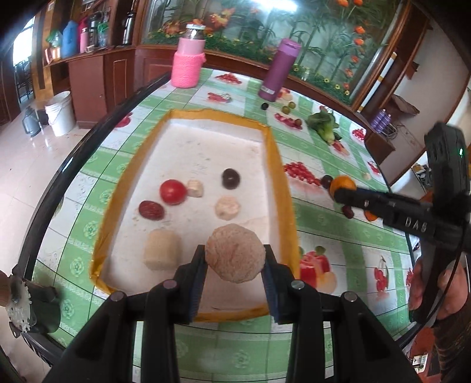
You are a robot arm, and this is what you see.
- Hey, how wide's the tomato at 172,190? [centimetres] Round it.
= 3
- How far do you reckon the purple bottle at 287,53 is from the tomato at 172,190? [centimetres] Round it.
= 49
